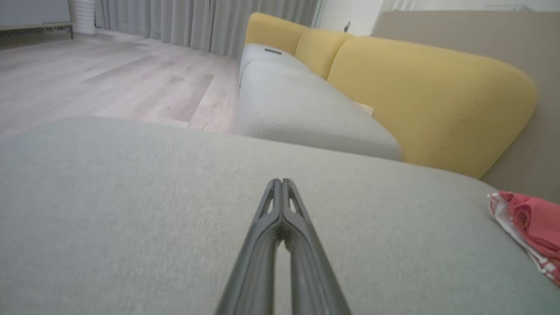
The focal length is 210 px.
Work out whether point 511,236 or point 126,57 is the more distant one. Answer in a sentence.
Seen from the camera, of point 511,236 and point 126,57 the further one is point 126,57.
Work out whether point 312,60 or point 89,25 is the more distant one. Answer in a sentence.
Seen from the camera, of point 312,60 and point 89,25 the further one is point 89,25.
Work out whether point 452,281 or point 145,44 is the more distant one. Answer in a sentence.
Seen from the camera, of point 452,281 and point 145,44 the further one is point 145,44.
